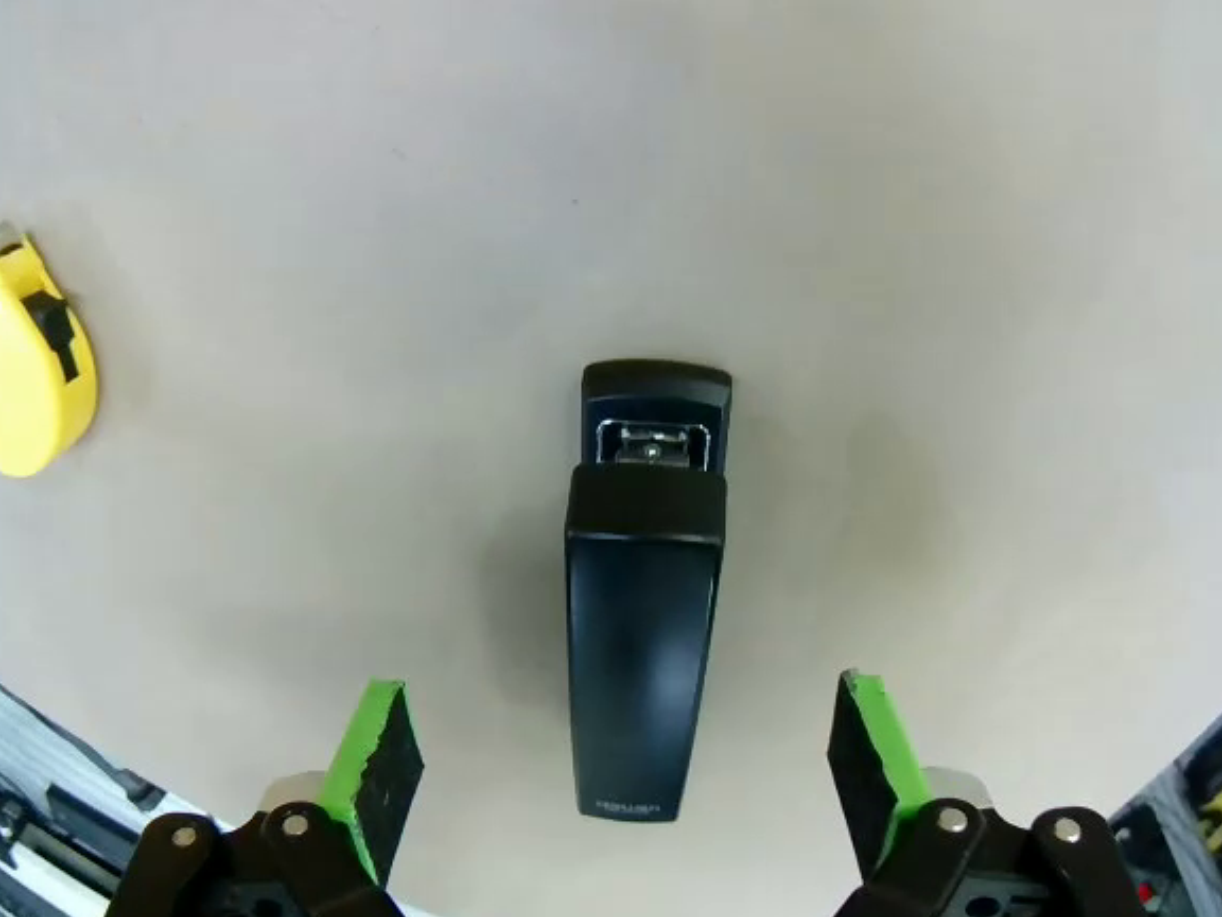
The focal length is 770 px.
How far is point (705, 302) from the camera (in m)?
0.161
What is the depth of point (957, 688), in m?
0.206
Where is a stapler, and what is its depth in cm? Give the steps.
Location: (650, 597)
Endpoints: (565, 585), (717, 595)
Span in the image = sqrt((717 - 565)^2 + (595 - 585)^2) = 152 px
True span ≈ 2.6 cm
Depth = focal length * true span / span in the image = 770 * 2.6 / 152 = 13.2 cm
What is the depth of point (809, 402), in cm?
16.9
